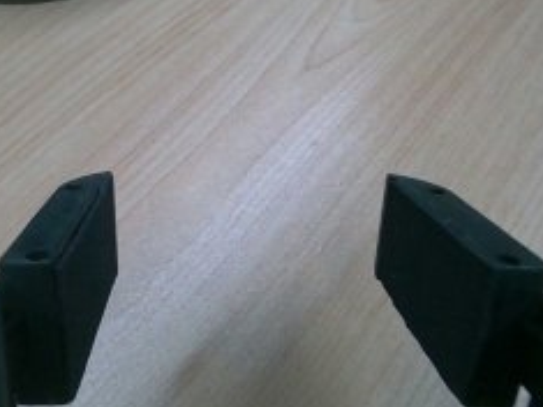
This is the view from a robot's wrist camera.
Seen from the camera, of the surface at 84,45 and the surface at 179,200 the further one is the surface at 84,45.
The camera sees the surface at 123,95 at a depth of 17.5 cm.
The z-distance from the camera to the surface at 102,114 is 17.0 cm.
